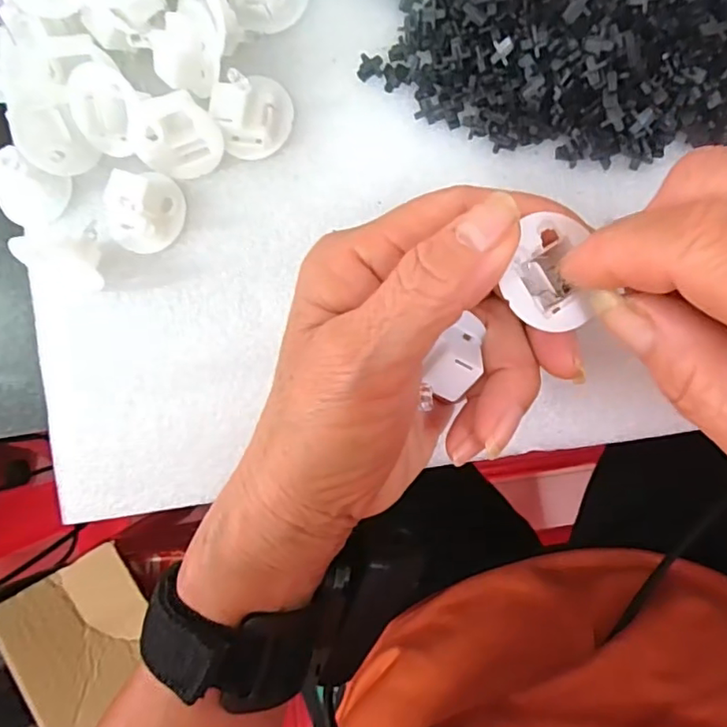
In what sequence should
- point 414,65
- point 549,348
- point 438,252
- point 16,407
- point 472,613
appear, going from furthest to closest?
1. point 472,613
2. point 16,407
3. point 414,65
4. point 549,348
5. point 438,252

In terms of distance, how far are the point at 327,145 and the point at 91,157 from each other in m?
0.10

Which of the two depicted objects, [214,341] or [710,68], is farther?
[214,341]

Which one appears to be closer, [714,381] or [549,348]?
[714,381]

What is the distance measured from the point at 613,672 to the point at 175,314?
0.26 m

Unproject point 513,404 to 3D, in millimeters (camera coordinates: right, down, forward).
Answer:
(45, 12, 170)

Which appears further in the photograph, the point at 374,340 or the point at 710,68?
the point at 710,68

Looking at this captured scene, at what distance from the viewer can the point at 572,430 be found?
0.21 meters

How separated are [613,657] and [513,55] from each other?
273mm

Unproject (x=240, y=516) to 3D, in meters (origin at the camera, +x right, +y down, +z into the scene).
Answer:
(-0.037, 0.046, 0.180)

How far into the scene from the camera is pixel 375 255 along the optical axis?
0.538ft

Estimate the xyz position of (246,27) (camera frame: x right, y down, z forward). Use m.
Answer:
(-0.046, -0.134, 0.235)

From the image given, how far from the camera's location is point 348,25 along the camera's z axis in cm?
22.8

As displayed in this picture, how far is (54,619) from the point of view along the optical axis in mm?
477

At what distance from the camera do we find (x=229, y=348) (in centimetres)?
23.7

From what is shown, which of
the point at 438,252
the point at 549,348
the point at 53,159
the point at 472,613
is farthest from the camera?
the point at 472,613

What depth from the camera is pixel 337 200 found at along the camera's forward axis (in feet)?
0.75

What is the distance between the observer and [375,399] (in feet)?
0.50

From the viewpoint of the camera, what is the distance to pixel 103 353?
0.25m

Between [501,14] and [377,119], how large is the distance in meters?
0.06

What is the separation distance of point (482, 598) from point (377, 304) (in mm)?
244

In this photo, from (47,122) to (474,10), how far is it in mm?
170

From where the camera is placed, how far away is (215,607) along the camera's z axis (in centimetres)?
18.7
